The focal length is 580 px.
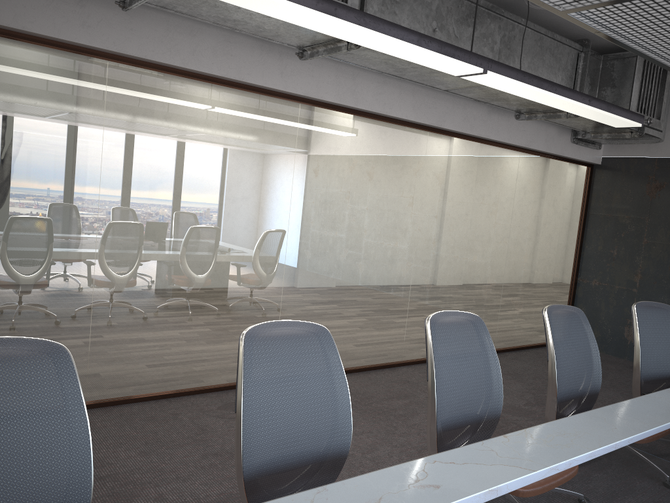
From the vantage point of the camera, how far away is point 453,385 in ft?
8.50

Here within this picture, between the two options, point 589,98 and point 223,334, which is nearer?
point 589,98

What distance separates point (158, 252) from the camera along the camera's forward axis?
4.24 meters

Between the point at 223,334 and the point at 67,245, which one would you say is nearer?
the point at 67,245

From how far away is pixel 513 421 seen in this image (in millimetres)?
4707

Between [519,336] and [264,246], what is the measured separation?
12.9 feet

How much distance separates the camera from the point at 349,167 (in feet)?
17.1

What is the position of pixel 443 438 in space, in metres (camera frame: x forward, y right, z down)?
(2.57, 0.48, 0.83)

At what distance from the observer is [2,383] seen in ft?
5.06

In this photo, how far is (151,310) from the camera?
4275mm

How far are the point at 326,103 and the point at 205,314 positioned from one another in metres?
2.03

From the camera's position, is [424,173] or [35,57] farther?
[424,173]

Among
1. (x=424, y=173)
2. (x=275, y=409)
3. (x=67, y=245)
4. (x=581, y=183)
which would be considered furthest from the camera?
(x=581, y=183)

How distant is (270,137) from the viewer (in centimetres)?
469

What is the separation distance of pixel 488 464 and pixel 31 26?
11.3 ft

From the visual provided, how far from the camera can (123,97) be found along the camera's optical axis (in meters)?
3.95

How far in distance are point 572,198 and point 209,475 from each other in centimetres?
603

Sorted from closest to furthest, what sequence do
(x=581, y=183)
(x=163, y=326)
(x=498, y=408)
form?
(x=498, y=408), (x=163, y=326), (x=581, y=183)

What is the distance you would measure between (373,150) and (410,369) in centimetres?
224

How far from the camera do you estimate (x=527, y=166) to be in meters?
6.86

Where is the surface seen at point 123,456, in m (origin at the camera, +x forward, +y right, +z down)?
(3.44, -1.25, 1.22)

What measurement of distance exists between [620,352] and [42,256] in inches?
264

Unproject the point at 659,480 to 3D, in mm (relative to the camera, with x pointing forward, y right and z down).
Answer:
(2115, 1182, 833)
